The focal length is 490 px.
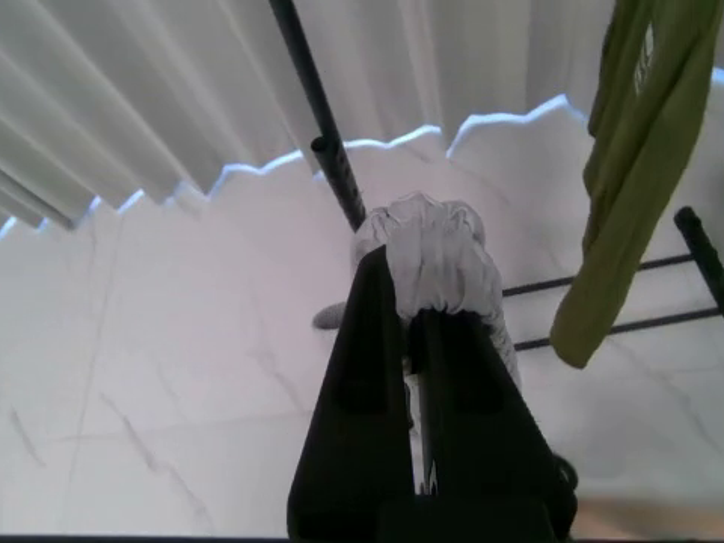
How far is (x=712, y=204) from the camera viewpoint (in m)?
1.219

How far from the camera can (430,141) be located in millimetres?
1509

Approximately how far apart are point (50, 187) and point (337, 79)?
0.983 metres

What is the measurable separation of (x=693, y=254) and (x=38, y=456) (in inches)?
69.23

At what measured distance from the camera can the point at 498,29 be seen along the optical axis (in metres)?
1.210

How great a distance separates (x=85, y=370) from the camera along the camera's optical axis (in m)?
1.391

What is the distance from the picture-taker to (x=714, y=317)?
1105 mm

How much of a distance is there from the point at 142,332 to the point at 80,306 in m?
0.263

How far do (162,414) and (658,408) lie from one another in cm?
119.6

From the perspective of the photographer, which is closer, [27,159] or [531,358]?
[531,358]

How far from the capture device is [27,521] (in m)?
1.209

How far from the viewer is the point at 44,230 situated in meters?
1.685

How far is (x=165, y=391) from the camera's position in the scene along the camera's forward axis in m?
1.309

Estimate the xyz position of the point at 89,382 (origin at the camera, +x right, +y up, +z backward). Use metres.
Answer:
(-0.775, -0.317, -1.369)

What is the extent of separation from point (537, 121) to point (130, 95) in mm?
1149

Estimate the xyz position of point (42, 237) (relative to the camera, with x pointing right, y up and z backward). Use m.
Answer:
(-1.110, 0.118, -1.670)

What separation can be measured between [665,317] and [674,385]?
15.7cm

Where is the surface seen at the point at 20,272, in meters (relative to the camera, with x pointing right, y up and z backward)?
(-1.157, -0.003, -1.623)

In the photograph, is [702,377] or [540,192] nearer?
[702,377]

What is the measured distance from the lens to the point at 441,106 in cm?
137.9

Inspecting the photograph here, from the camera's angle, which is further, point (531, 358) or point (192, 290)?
point (192, 290)
